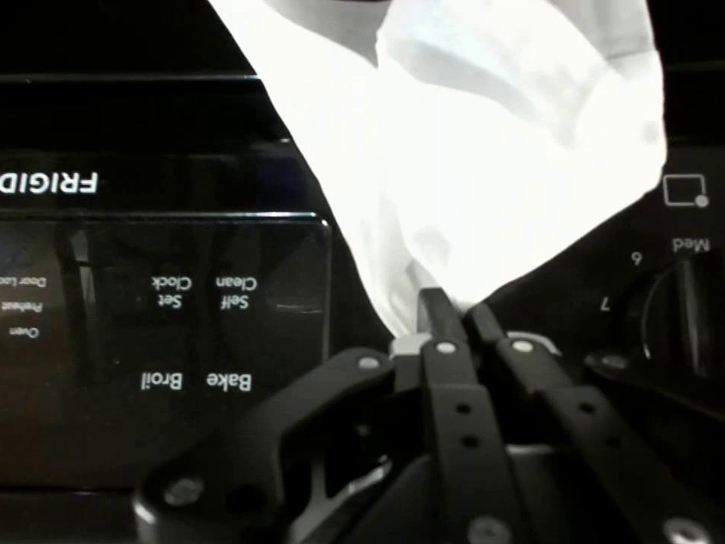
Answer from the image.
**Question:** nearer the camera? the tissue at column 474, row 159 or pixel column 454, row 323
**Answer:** pixel column 454, row 323

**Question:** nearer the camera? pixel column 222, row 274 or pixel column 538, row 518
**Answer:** pixel column 538, row 518

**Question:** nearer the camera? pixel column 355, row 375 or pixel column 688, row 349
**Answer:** pixel column 355, row 375

